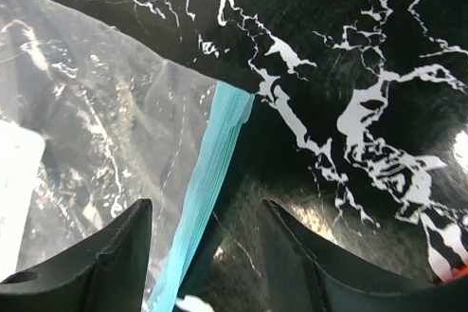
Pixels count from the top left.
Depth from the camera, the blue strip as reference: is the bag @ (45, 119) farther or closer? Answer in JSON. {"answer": "farther"}
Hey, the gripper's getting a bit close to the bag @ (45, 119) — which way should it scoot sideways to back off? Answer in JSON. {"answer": "right"}
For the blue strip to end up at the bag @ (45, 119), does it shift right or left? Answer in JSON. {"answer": "left"}
